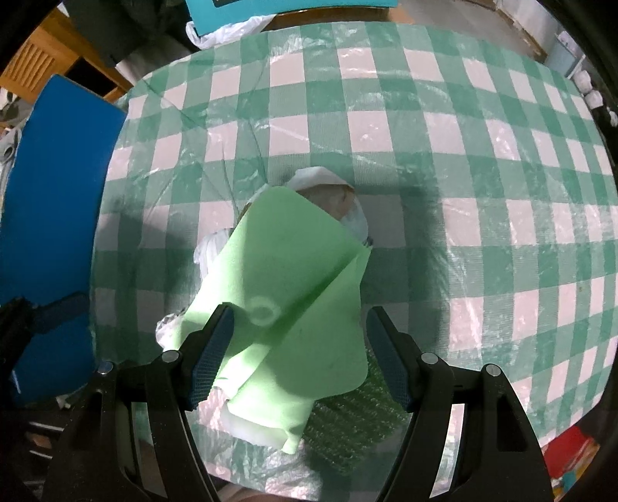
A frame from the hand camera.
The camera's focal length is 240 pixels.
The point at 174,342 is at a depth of 10.7 cm.
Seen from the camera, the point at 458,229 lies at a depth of 13.3 cm.
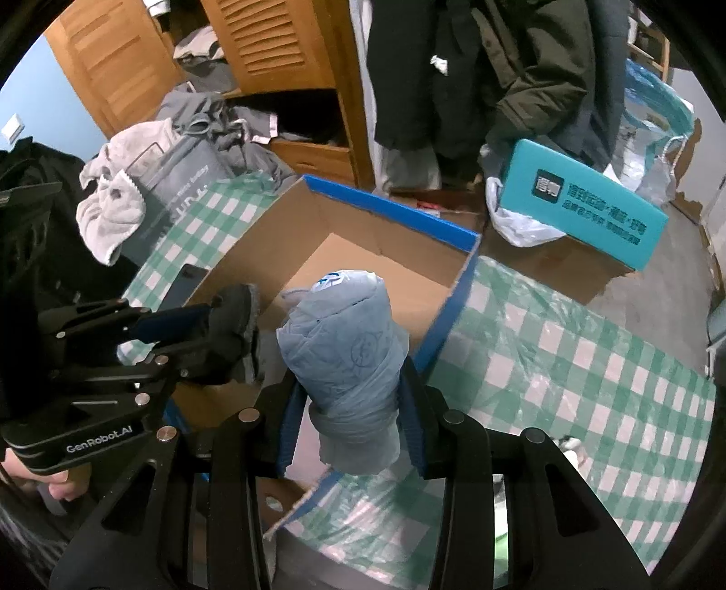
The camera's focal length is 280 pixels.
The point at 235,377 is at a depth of 14.5 cm.
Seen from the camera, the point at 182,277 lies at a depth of 44.3 cm.
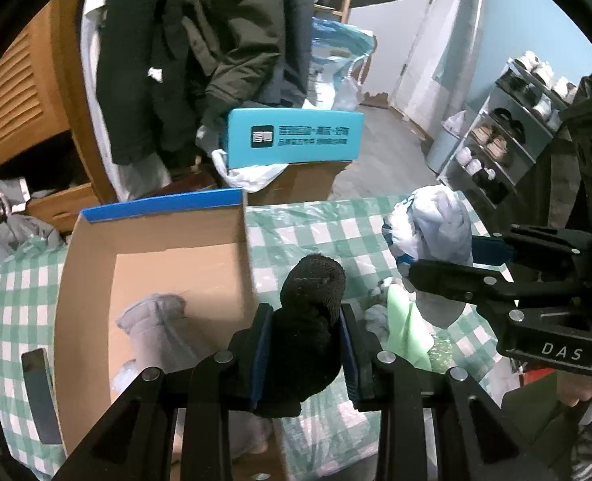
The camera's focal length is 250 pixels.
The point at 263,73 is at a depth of 41.5 cm.
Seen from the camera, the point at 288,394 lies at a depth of 8.6 cm.
